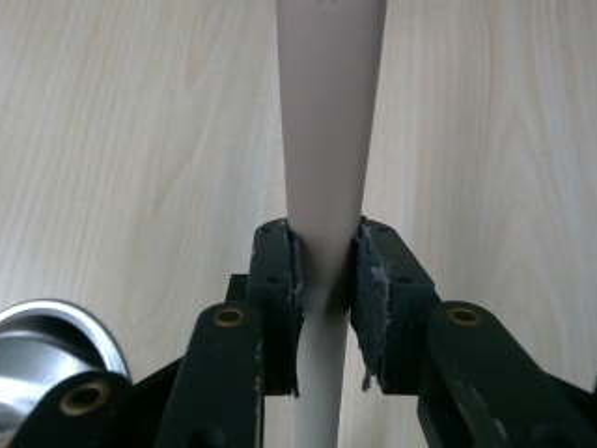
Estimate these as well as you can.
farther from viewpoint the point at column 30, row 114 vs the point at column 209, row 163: point at column 30, row 114
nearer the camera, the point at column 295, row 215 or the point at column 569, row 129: point at column 295, row 215
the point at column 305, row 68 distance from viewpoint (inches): 2.7
